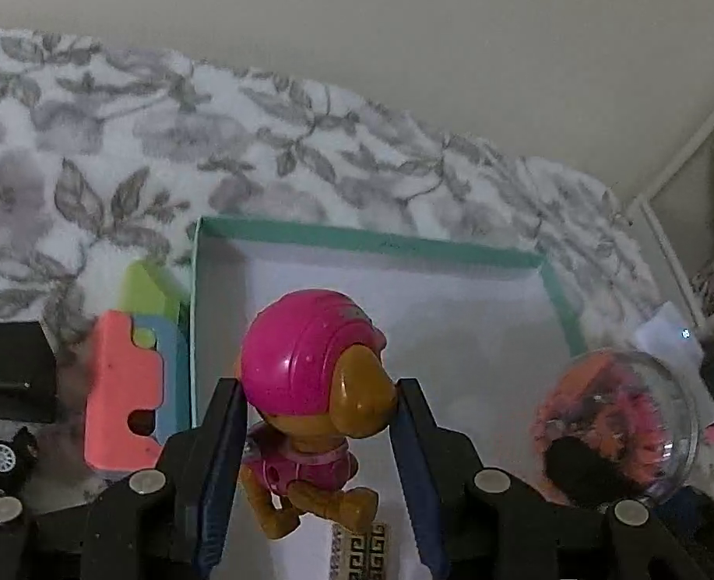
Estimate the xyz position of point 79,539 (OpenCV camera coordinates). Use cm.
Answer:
(-4.7, 4.5, 6.5)

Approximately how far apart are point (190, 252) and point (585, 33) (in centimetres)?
40.9

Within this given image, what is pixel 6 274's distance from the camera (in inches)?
7.44

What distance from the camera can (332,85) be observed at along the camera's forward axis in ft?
1.268

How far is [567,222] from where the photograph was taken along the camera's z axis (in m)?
0.421

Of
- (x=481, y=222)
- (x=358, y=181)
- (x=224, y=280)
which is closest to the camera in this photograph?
(x=224, y=280)

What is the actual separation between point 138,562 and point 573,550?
7.1 centimetres

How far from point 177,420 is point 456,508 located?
0.437 ft

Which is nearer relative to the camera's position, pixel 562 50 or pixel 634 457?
pixel 634 457

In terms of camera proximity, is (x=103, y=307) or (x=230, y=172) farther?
(x=230, y=172)

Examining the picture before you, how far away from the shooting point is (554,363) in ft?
0.984

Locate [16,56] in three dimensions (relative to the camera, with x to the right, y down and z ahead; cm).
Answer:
(-26.0, -18.0, 26.8)

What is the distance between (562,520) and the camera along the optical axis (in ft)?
0.248

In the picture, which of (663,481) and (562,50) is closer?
(663,481)

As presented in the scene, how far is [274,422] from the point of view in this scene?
4.33 inches

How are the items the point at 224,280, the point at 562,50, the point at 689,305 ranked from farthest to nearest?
the point at 689,305
the point at 562,50
the point at 224,280

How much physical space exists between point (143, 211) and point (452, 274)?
0.191 metres

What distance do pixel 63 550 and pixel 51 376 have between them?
0.126 m

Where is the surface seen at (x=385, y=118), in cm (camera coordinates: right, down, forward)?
(2.6, -14.4, 38.7)

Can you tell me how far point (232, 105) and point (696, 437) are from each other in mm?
341

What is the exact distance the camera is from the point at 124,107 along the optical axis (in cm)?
28.2

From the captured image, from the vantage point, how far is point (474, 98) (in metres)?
0.425

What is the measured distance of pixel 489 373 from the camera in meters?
0.274
